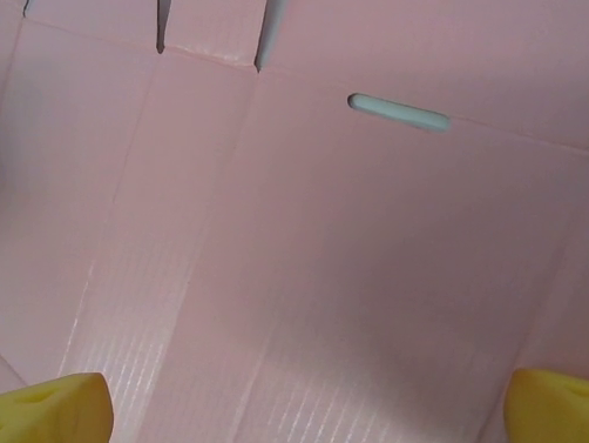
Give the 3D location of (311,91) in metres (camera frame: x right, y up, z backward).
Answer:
(0.005, 0.037, -0.131)

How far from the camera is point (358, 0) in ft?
0.41

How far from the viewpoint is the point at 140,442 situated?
154 mm

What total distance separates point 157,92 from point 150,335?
0.09 m

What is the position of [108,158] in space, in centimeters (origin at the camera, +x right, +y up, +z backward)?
(-7.2, 2.5, -18.0)

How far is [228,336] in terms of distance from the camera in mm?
138

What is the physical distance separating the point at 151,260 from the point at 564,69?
0.436 ft

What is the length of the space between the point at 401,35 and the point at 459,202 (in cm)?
4.6

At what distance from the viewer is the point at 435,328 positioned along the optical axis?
0.10m

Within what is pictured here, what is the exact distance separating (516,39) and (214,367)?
4.70 inches

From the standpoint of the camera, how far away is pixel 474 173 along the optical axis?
0.10m

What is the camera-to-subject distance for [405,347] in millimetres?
108

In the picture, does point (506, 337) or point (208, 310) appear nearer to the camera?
point (506, 337)

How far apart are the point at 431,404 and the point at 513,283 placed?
1.31 inches

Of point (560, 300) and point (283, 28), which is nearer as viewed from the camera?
point (560, 300)

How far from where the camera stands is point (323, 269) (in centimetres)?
12.2

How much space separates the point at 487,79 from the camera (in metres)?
0.10

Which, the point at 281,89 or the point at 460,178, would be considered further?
the point at 281,89

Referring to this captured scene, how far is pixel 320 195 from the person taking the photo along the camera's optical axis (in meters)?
0.12

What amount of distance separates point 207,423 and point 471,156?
0.353ft

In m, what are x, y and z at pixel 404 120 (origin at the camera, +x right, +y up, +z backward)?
(0.028, 0.025, -0.114)
